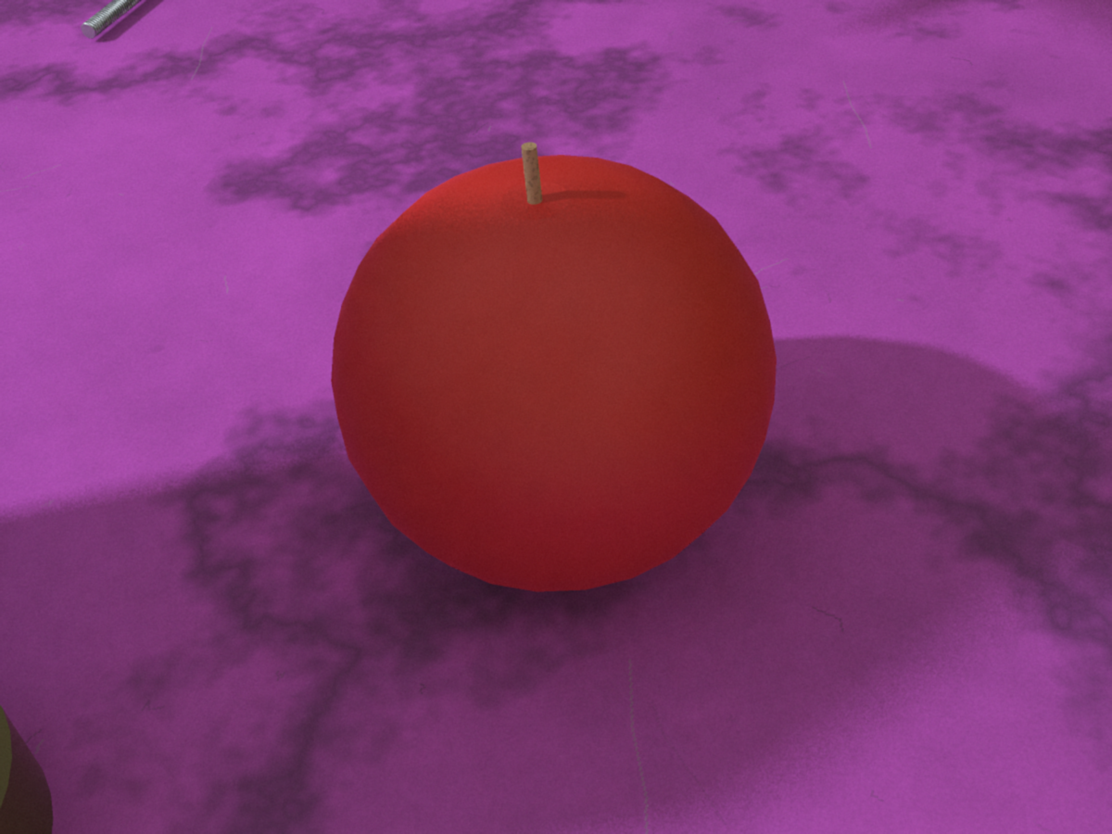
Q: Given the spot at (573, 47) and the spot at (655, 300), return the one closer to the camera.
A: The spot at (655, 300).
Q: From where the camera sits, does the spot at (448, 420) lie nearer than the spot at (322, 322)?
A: Yep.
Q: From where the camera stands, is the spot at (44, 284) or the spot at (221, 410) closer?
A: The spot at (221, 410).
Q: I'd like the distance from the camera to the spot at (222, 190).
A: 36.5cm.
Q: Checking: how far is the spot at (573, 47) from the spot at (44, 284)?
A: 18.2cm.
